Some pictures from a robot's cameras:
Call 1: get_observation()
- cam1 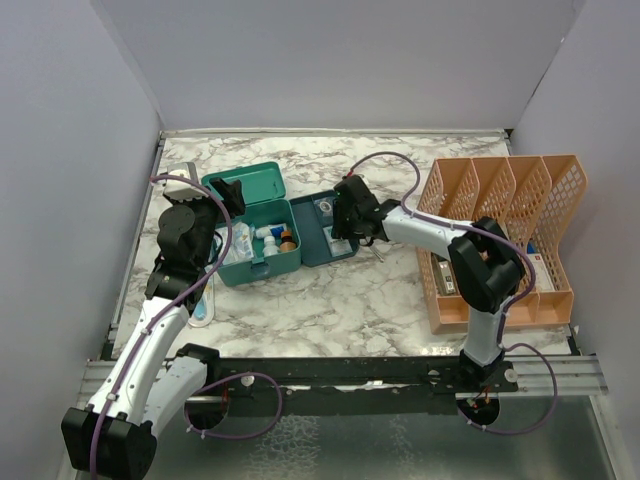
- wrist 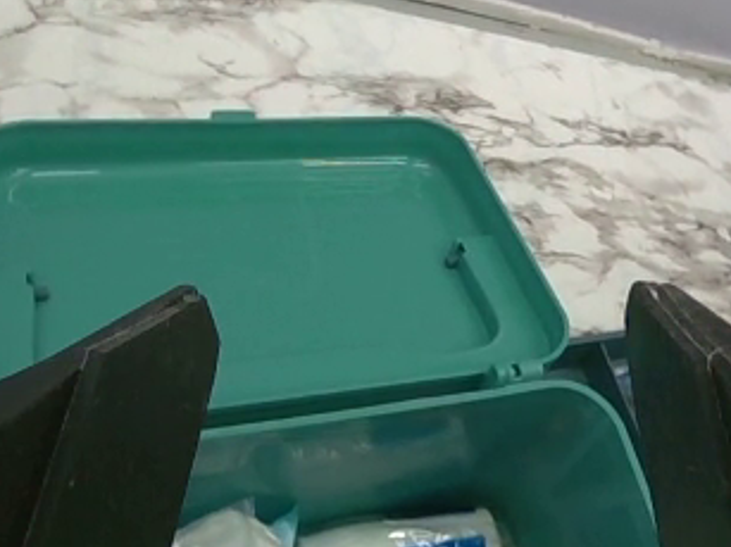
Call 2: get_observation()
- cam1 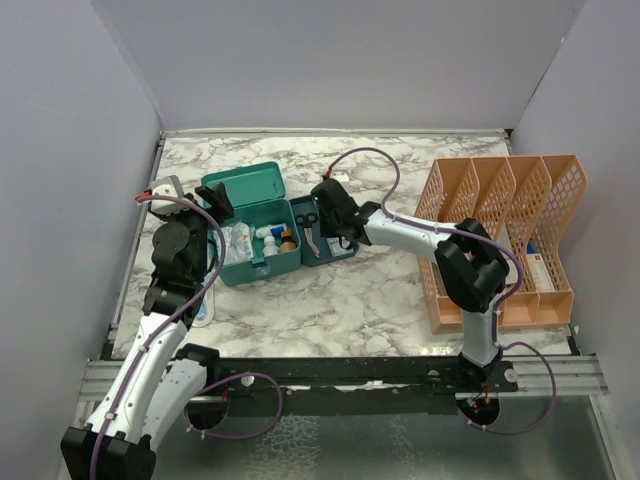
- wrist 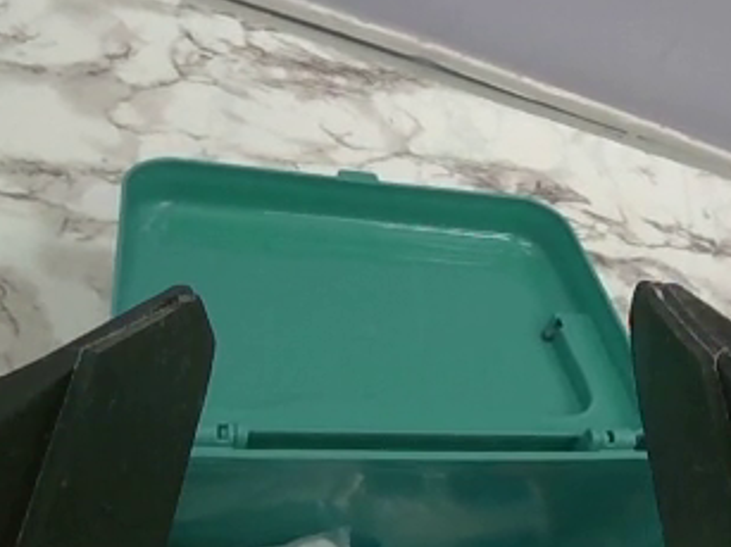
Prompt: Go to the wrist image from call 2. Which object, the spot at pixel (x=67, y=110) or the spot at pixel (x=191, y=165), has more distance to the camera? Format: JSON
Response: {"result": "spot at pixel (x=67, y=110)"}

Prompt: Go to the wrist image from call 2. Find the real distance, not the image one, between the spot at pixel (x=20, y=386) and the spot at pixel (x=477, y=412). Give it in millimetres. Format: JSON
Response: {"result_mm": 263}

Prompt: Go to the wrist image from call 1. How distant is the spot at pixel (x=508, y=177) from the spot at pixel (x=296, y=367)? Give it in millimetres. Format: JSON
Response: {"result_mm": 261}

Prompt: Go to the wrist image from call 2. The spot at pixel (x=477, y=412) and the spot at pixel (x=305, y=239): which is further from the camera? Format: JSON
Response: {"result": "spot at pixel (x=305, y=239)"}

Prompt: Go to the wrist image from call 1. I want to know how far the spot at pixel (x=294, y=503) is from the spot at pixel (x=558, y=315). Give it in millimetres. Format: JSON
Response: {"result_mm": 124}

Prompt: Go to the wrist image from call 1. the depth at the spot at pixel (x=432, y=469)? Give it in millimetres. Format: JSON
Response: {"result_mm": 376}

